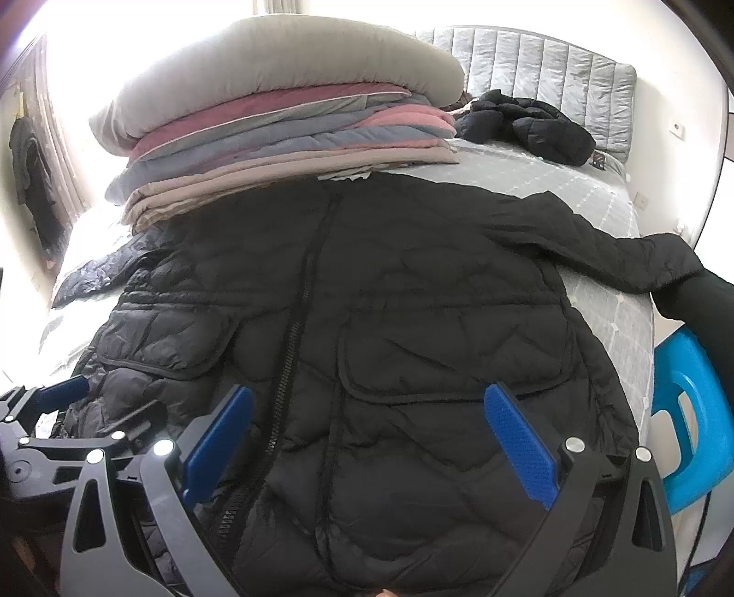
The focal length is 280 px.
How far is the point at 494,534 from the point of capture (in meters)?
0.105

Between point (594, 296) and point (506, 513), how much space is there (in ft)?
0.973

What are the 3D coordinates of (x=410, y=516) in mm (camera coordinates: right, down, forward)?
(23, 117, 120)

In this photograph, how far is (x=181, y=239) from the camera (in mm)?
400

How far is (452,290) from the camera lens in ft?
0.894

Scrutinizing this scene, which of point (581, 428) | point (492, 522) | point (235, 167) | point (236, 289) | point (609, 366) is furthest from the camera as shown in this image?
point (235, 167)

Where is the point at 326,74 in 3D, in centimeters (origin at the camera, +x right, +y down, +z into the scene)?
(-9.2, -51.3, 50.2)

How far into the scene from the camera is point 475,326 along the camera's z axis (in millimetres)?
227

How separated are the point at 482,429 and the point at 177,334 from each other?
287 millimetres

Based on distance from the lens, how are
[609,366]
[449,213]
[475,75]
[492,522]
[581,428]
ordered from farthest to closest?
[475,75], [449,213], [609,366], [581,428], [492,522]

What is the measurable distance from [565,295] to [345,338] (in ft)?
0.795

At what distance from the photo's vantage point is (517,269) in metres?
0.288

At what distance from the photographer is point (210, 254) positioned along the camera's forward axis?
0.365 m

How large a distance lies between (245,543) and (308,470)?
6.6 centimetres

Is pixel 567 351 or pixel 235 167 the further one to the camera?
pixel 235 167

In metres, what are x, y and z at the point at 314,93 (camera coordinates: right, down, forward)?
(-0.120, -0.477, 0.532)

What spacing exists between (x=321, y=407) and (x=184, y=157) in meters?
0.658

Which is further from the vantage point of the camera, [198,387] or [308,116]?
[308,116]

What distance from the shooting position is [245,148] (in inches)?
21.78

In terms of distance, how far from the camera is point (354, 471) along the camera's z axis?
5.79 inches

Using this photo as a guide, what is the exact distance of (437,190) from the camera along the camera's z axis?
1.609 feet

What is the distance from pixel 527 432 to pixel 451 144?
97.6 cm

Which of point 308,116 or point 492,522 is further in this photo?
point 308,116
